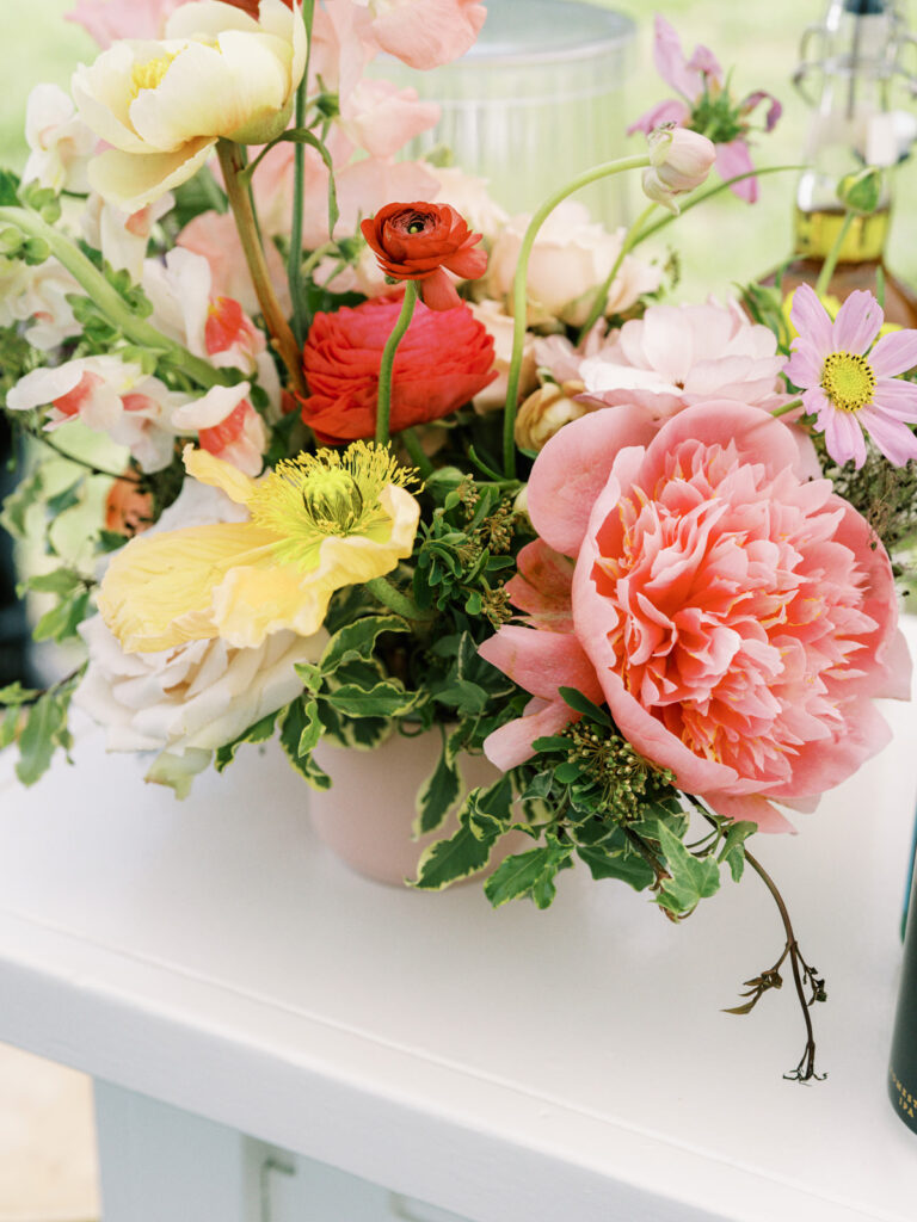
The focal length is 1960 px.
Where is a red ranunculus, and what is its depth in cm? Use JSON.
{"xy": [417, 368], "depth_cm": 71.7}
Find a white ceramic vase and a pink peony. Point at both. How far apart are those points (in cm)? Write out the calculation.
White ceramic vase: at (391, 806), depth: about 81.2 cm
Pink peony: at (688, 360), depth: about 73.1 cm
Offset in the image plane: about 20.8 cm
Depth offset = 81.2 - 73.1 = 8.1 cm
Straight-line distance = sqrt(offset in the image plane^2 + depth offset^2) = sqrt(20.8^2 + 8.1^2) = 22.3 cm
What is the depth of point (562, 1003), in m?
0.787
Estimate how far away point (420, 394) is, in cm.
72.1
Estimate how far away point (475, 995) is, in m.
0.789
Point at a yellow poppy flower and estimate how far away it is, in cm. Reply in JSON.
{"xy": [264, 551], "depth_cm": 68.1}
